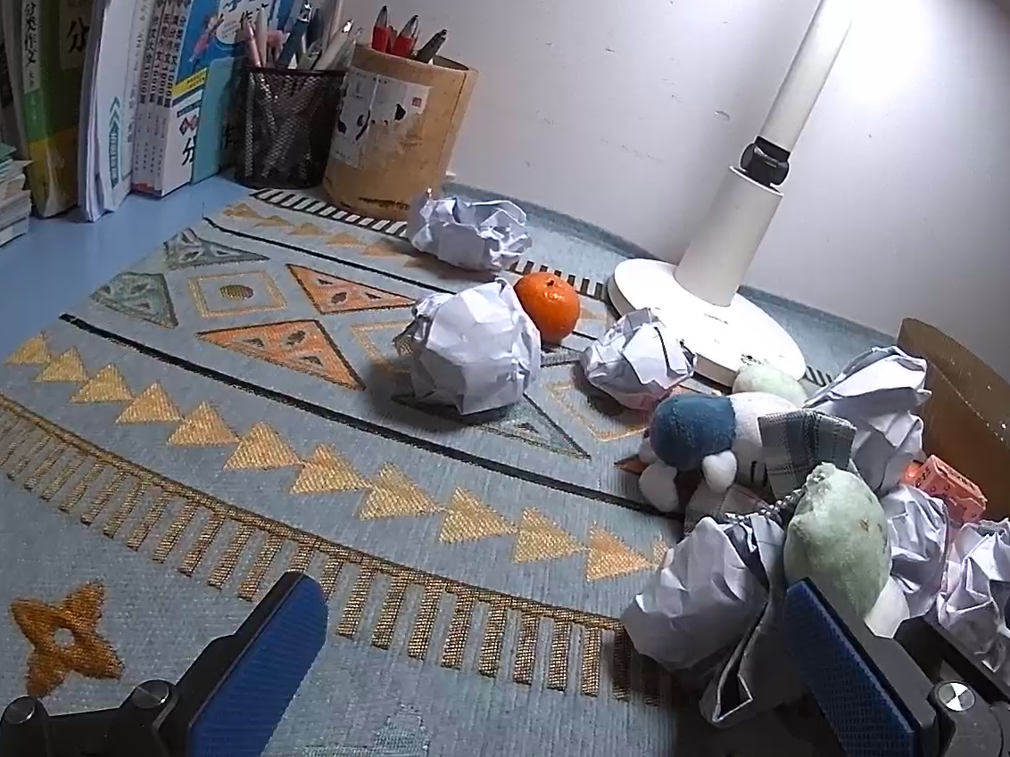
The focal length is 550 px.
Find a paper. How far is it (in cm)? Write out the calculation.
Position in the image: (639, 357)
Edge pixels: (603, 391), (673, 332)
Size in the image = sqrt((673 - 603)^2 + (391 - 332)^2) = 92 px
Actual size ≈ 4.5 cm
Depth = focal length * actual size / size in the image = 550 * 4.5 / 92 = 26.9 cm
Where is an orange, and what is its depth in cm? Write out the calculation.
Position in the image: (550, 300)
Edge pixels: (532, 272), (569, 333)
Size in the image = sqrt((569 - 532)^2 + (333 - 272)^2) = 71 px
Actual size ≈ 3.8 cm
Depth = focal length * actual size / size in the image = 550 * 3.8 / 71 = 29.4 cm
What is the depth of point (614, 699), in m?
0.150
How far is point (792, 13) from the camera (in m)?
0.318
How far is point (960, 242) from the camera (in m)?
0.409
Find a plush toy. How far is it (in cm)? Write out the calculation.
Position in the image: (714, 433)
Edge pixels: (713, 396), (717, 492)
Size in the image = sqrt((717 - 713)^2 + (492 - 396)^2) = 96 px
Actual size ≈ 3.8 cm
Depth = focal length * actual size / size in the image = 550 * 3.8 / 96 = 21.8 cm
